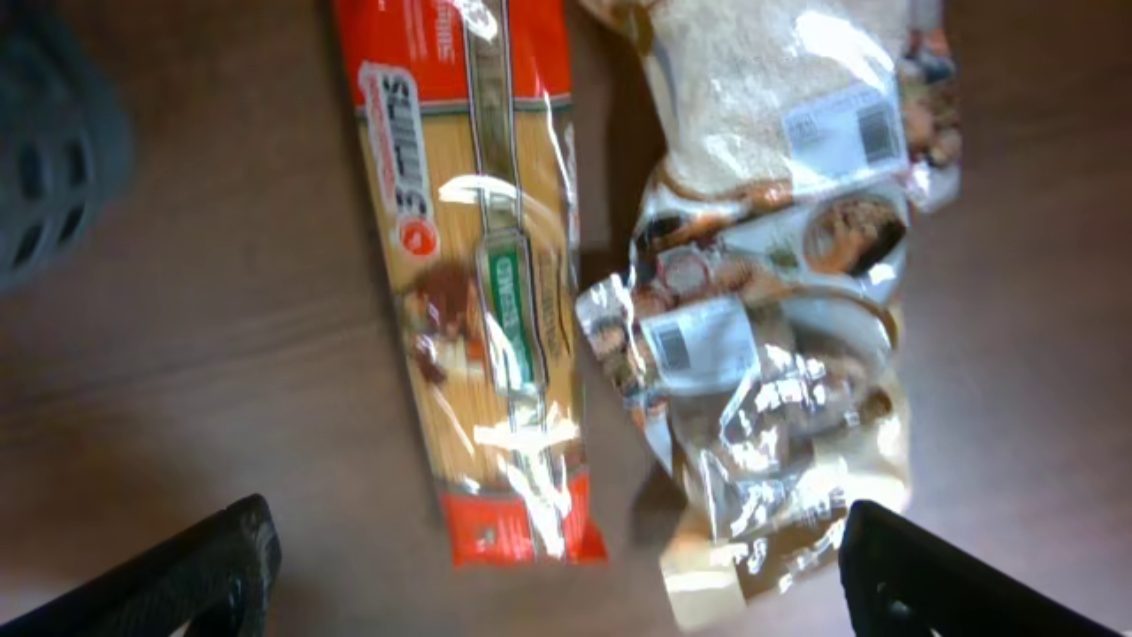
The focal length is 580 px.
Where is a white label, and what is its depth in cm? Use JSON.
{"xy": [701, 337], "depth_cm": 27.3}
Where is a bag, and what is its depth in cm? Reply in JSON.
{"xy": [457, 64], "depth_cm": 21.0}
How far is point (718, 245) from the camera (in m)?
0.26
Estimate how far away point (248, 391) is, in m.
0.30
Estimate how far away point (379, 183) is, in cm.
23.1
